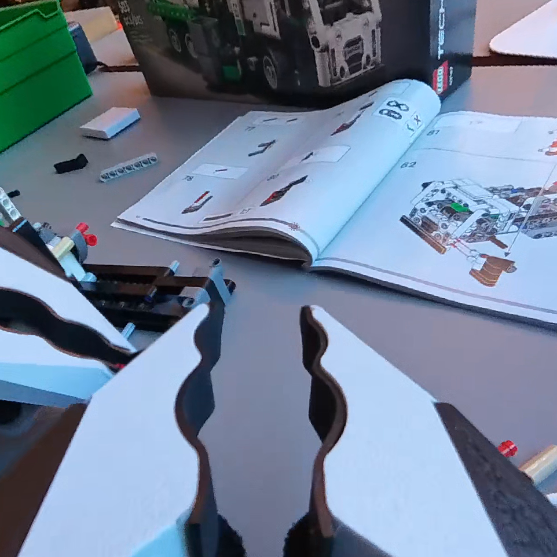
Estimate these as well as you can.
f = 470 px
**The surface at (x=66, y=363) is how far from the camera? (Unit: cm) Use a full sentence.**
In camera coordinates, the surface at (x=66, y=363) has a depth of 16.7 cm.

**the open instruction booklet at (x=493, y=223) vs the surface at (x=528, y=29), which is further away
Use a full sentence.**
Between the open instruction booklet at (x=493, y=223) and the surface at (x=528, y=29), the more distant from the lens is the surface at (x=528, y=29).

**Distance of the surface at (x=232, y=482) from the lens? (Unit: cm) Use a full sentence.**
The surface at (x=232, y=482) has a depth from the camera of 18.1 cm.

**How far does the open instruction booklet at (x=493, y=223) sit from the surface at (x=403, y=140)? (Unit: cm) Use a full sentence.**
Measured in 3D, the distance from the surface at (x=403, y=140) to the open instruction booklet at (x=493, y=223) is 9.5 cm.

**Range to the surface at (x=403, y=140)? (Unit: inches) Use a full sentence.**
Seen from the camera, the surface at (x=403, y=140) lies at a depth of 12.9 in.

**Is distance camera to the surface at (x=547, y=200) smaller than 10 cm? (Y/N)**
N.

